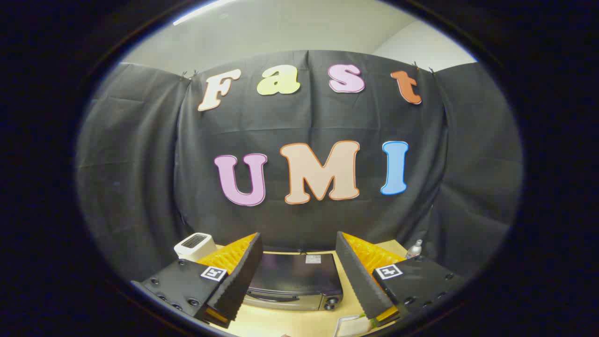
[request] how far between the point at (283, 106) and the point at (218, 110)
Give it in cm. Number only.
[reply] 37.5
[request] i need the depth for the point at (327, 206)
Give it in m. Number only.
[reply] 0.724
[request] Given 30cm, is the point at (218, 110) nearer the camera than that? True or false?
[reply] false
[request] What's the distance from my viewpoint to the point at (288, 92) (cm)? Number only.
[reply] 66.0
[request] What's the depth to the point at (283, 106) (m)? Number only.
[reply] 0.669
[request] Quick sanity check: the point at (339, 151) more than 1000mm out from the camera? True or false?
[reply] false
